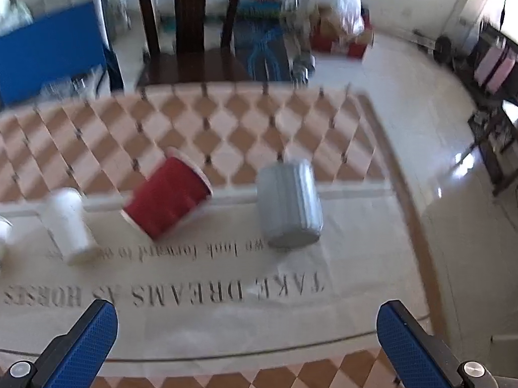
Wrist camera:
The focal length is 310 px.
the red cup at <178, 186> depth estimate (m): 0.399
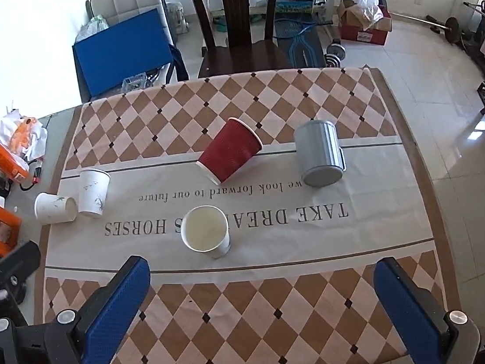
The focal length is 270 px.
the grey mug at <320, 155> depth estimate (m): 0.465
